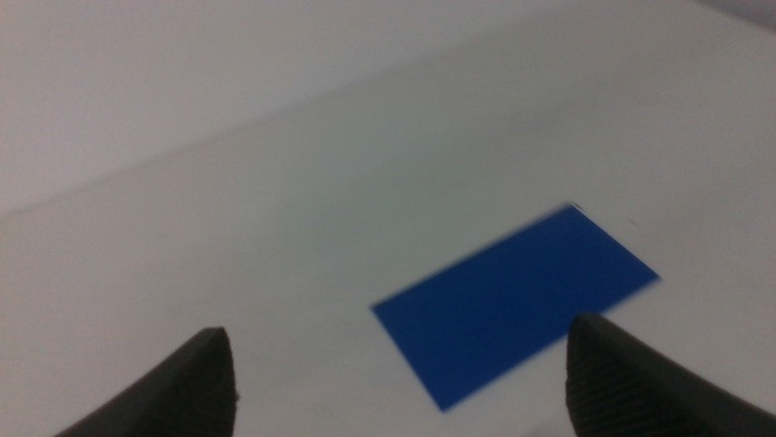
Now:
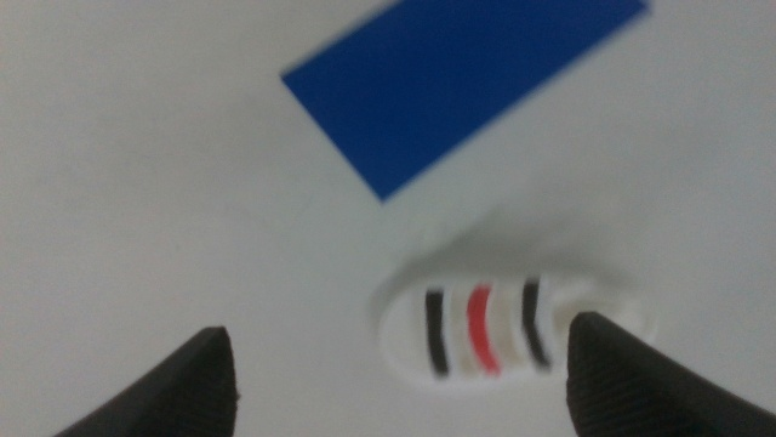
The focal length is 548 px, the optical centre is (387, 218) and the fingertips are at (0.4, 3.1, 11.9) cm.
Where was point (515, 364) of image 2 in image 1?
out of view
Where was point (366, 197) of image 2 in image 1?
[429, 406]
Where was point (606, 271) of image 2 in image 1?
out of view
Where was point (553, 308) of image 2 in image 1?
out of view
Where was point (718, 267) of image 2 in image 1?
out of view
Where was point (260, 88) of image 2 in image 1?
[355, 314]
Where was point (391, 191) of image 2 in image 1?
[450, 403]
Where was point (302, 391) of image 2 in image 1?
out of view
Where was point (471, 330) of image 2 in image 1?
out of view
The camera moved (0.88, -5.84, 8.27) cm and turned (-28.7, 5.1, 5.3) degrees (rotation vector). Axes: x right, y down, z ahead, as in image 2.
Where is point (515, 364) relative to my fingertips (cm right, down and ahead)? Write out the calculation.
Match in image 1: out of view, so can't triangulate
Depth by eye ~ 27.9 cm
Right of the camera = (x - centre x) * depth / focal length = (515 - 387) * 27.9 / 548 = 6.5 cm
Down from the camera = (y - centre y) * depth / focal length = (364 - 218) * 27.9 / 548 = 7.4 cm
Offset = (right, down, depth) - fingertips = (6.5, 7.4, 27.9) - (0.4, 3.1, 11.9) = (6.1, 4.3, 16.0) cm
Between the fingers? no
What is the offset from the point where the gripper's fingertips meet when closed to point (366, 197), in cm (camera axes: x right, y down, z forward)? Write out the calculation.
Match in image 1: (429, 406)
Lens distortion: small
Corrected for the turn = (429, 406) rotated by (28.7, -5.1, -5.3) degrees = (382, 122)
Shift in y = 122 - 197 = -75 px
Pixels from centre = 122 - 218 = -96 px
Depth = (focal length * move down - pixels from centre * move ahead) / shift = (548 * (-5.84) - (-96) * 8.27) / (-75) = (-3200.32 - (-793.92)) / (-75) = -2406.4 / (-75) = 32.1 cm
Right of the camera = (x - centre x) * depth / focal length = (366 - 387) * 32.1 / 548 = -1.2 cm
Down from the camera = (y - centre y) * depth / focal length = (197 - 218) * 32.1 / 548 = -1.2 cm
Offset = (right, down, depth) - fingertips = (-1.2, -1.2, 32.1) - (0.4, 3.1, 11.9) = (-1.6, -4.3, 20.2) cm
Between the fingers? no
